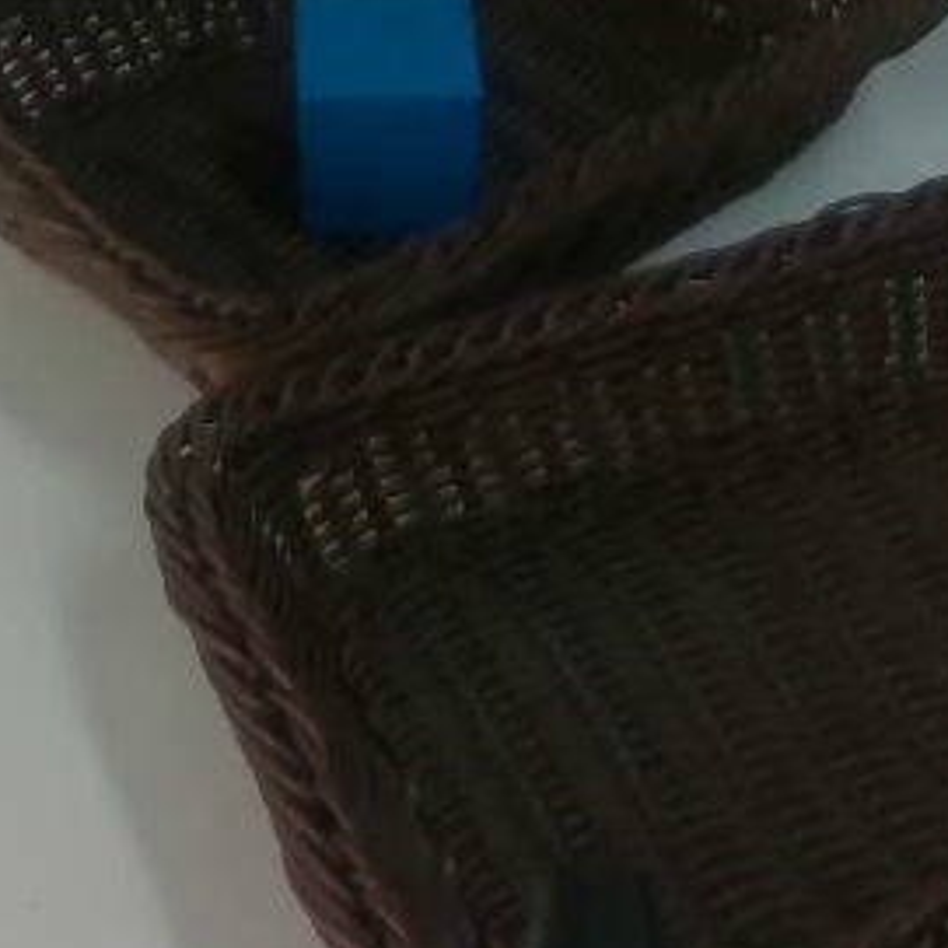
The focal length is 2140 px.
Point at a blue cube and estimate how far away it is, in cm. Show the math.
Pixel: (386, 50)
Edges: (299, 110), (480, 110)
Size in the image = 480 - 299 = 181 px
Real size: about 4.8 cm
Distance from the camera = focal length * real size / size in the image = 2140 * 4.8 / 181 = 56.8 cm
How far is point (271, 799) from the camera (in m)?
0.426
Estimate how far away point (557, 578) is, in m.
0.527
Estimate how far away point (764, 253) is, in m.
0.536
